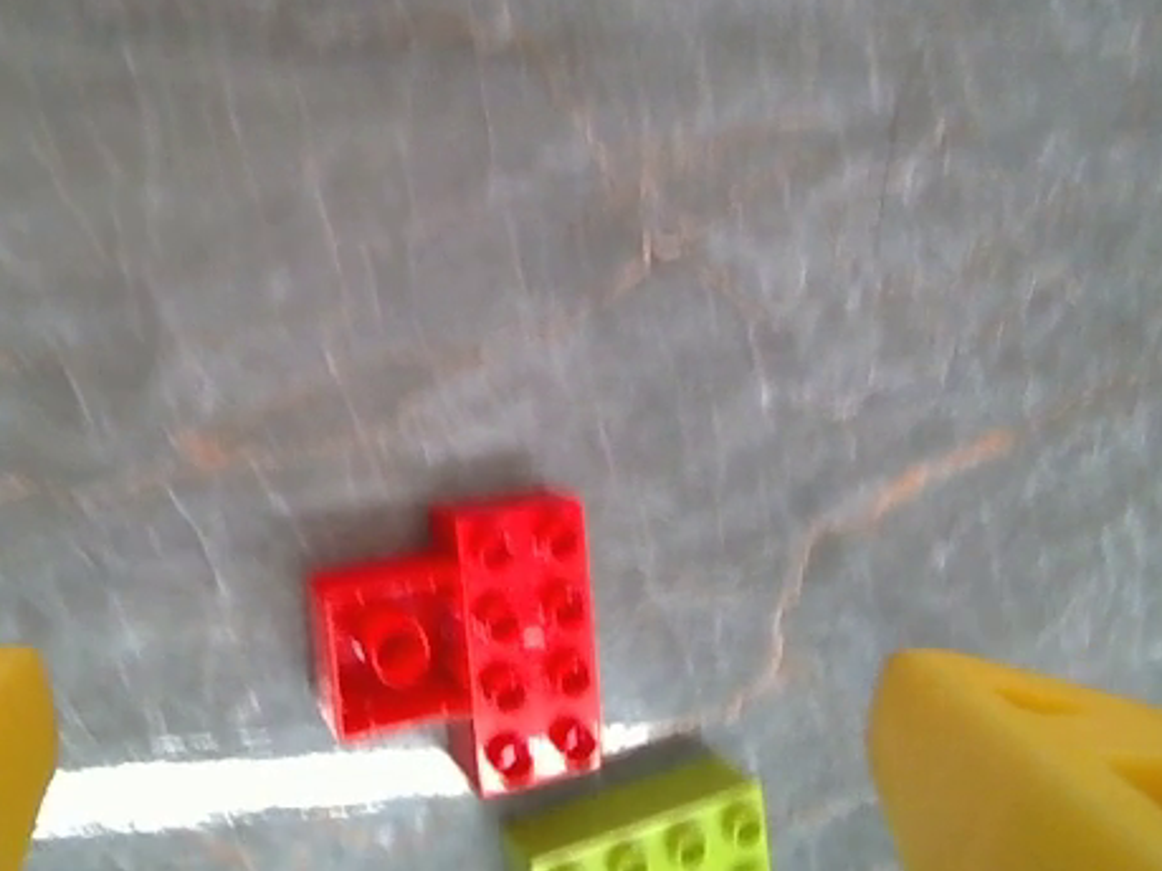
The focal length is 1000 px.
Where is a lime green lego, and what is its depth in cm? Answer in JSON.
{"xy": [649, 857], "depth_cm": 23.7}
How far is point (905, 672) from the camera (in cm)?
8.8
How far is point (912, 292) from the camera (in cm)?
28.9
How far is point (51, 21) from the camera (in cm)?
21.1
